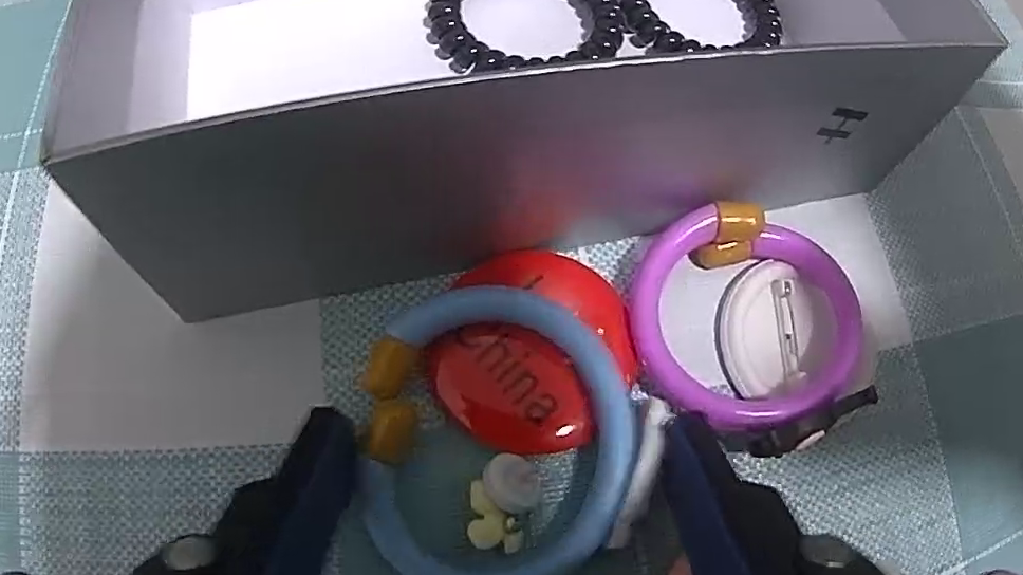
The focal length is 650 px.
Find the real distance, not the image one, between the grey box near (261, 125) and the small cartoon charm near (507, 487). 8 cm
